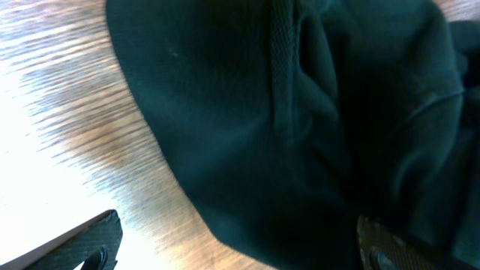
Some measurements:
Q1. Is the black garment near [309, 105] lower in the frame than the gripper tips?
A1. No.

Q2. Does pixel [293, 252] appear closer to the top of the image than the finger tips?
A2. No.

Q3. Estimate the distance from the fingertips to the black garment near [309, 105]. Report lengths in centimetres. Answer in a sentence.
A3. The straight-line distance between the gripper tips and the black garment is 7.3cm.

